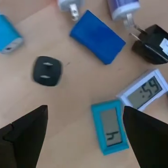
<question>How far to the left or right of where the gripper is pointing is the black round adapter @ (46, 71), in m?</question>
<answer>Just about 0.034 m left.</answer>
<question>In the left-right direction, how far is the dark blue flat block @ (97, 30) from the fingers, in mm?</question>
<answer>Maybe 21 mm right.</answer>
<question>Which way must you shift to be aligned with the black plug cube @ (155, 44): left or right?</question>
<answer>Hmm, right.</answer>
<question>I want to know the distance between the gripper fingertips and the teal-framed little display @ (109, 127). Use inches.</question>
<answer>approx 3.9 in</answer>
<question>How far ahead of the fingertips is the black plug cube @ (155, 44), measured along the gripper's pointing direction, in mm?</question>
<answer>Looks like 89 mm.</answer>
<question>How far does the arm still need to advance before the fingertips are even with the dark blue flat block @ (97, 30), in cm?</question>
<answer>9.7 cm in the pointing direction.</answer>
